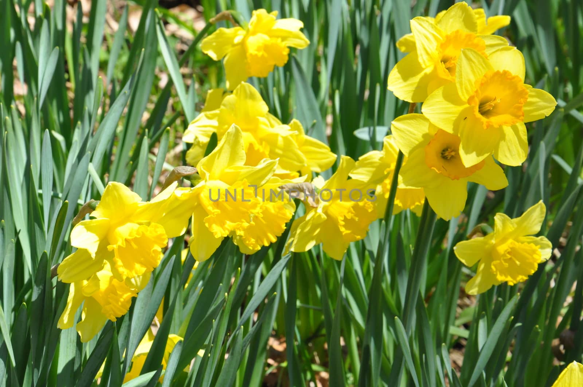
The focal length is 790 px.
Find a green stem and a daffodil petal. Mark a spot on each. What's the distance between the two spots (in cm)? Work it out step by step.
Green stem: pixel (418, 264), depth: about 54.0 cm
Daffodil petal: pixel (202, 236), depth: about 52.8 cm
Offset in the image plane: about 14.8 cm
Depth offset = 54.0 - 52.8 = 1.2 cm
Distance = sqrt(offset in the image plane^2 + depth offset^2) = sqrt(14.8^2 + 1.2^2) = 14.8 cm
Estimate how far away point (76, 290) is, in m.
0.518
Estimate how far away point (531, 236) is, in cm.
63.1
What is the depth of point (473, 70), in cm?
49.0
